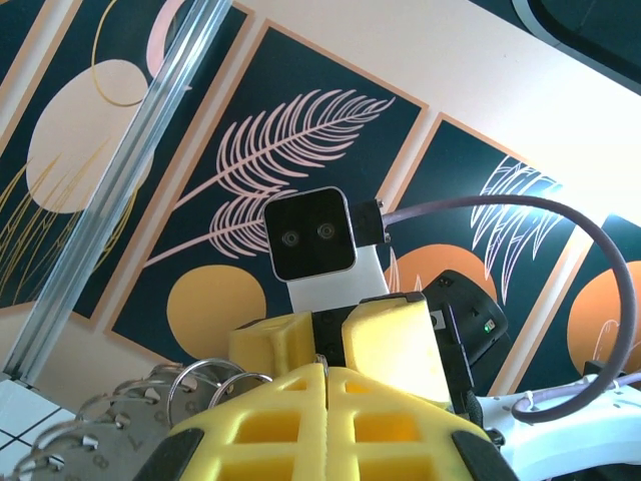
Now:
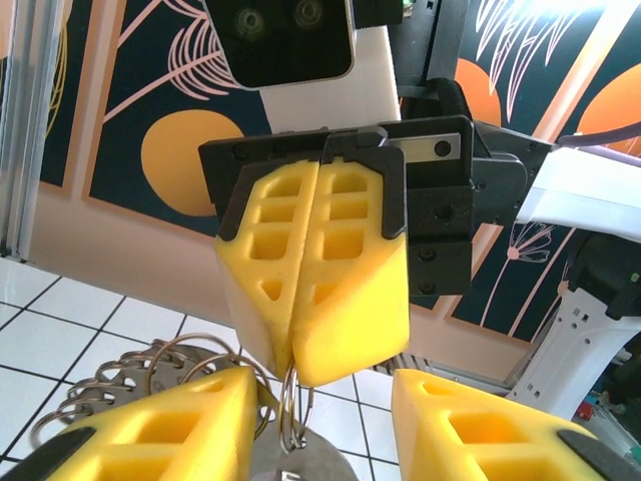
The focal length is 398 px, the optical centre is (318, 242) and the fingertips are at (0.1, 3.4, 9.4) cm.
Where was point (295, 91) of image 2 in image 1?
[316, 282]
